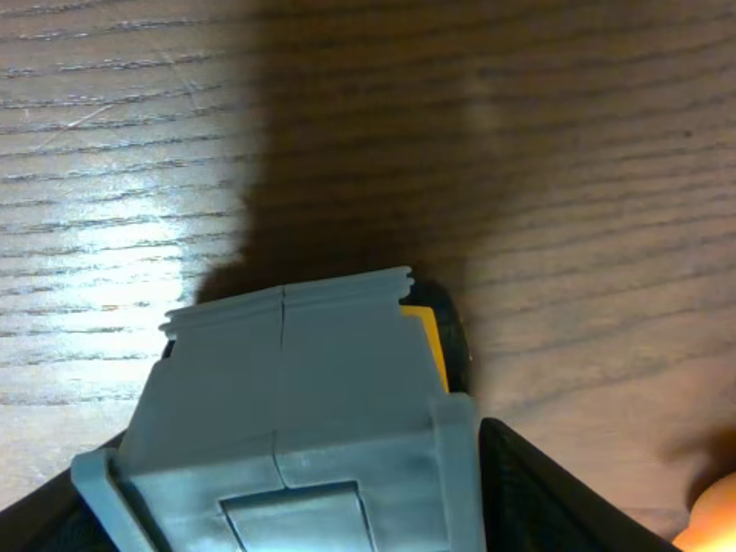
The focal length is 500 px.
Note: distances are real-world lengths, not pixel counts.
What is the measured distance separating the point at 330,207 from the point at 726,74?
83 mm

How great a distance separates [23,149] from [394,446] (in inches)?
3.67

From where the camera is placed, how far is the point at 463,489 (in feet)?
0.240

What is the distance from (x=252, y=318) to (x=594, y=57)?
8.3 centimetres

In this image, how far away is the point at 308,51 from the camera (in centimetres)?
9.3

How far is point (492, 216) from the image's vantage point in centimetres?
11.5

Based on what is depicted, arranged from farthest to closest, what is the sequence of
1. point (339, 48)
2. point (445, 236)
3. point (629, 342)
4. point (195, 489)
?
point (629, 342), point (445, 236), point (339, 48), point (195, 489)

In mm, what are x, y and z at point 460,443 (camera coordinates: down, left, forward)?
(23, -13, 70)

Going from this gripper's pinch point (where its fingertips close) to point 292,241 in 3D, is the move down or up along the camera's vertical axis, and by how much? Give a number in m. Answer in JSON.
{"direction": "up", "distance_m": 0.042}

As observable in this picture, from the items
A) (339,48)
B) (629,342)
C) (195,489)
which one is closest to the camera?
(195,489)

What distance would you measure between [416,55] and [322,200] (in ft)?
0.112

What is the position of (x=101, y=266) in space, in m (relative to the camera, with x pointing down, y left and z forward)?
(-0.002, 0.062, 0.110)

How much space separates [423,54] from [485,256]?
4.8 centimetres

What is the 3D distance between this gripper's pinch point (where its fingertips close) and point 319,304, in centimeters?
2.9

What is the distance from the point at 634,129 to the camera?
108mm

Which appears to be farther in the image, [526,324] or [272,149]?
[526,324]

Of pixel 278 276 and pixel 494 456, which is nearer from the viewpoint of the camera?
pixel 494 456

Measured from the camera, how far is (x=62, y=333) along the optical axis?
0.118 m

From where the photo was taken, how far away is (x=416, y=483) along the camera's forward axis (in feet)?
0.234

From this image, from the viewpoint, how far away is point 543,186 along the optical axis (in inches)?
4.43

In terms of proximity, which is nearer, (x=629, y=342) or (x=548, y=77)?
(x=548, y=77)

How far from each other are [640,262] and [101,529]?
0.125 m

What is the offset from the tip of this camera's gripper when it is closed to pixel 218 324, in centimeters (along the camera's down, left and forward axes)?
(-2.5, 2.0, 0.1)

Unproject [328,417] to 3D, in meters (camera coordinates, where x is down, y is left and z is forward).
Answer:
(0.020, 0.006, 0.071)

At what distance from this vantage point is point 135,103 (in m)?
0.094

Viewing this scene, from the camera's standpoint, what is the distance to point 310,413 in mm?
72

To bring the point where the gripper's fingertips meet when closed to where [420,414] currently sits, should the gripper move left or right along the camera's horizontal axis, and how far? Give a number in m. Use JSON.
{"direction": "right", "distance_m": 0.017}
